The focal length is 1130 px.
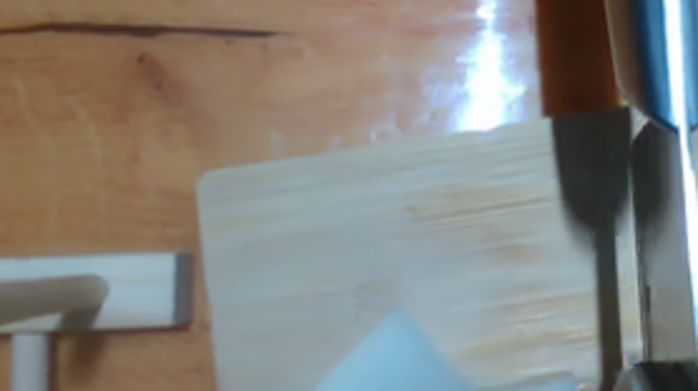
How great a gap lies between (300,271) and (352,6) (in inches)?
3.10

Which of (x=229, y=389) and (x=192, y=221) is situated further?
(x=192, y=221)

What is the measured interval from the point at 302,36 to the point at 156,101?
1.76 inches

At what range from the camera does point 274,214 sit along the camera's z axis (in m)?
0.305

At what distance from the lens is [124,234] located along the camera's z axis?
0.327 m

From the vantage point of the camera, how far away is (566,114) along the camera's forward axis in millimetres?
317

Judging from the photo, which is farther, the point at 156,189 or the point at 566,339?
the point at 156,189

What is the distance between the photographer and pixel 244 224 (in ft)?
1.003

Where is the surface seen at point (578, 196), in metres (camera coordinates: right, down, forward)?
(0.061, 0.001, 0.298)

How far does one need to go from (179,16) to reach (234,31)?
16 millimetres

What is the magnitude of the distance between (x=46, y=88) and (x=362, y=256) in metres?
0.104

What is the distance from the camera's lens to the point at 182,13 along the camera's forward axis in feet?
1.083

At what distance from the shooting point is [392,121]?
1.056 ft

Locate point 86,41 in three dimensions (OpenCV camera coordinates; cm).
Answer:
(-7.4, -4.4, 33.2)

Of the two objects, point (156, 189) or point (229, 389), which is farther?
point (156, 189)

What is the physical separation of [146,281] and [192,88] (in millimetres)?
58

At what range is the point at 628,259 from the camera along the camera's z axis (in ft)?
0.971

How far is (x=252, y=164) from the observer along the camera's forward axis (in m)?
0.325

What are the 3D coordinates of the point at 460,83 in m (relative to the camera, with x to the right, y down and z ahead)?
(0.032, -0.032, 0.321)

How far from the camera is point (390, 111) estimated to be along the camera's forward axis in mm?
322

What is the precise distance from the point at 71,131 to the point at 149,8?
0.041m
